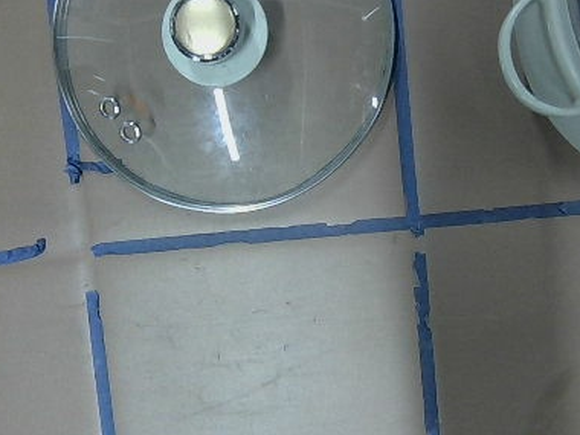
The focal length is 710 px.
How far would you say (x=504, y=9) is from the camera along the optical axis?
1.565 feet

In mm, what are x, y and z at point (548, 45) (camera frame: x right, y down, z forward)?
(139, -93, 372)

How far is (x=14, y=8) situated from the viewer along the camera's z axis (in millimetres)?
515

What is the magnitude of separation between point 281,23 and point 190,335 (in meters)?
0.234

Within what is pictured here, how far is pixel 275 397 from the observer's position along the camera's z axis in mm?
522

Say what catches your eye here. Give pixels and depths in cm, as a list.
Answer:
- lid [293, 110]: 50.0 cm
- pot [556, 81]: 37.6 cm

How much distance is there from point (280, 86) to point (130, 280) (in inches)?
7.03

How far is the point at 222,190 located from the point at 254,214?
29 mm

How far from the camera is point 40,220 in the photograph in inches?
20.80

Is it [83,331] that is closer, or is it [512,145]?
[512,145]

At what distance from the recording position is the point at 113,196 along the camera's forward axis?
1.708 ft

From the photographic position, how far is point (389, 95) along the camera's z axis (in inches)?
19.39

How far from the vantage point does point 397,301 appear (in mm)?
505

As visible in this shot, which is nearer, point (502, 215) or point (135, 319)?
point (502, 215)

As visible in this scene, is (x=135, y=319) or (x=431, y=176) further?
(x=135, y=319)

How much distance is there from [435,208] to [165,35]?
21.7 centimetres

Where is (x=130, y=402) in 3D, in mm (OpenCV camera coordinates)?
(-118, 138, 534)

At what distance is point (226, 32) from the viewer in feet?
1.437
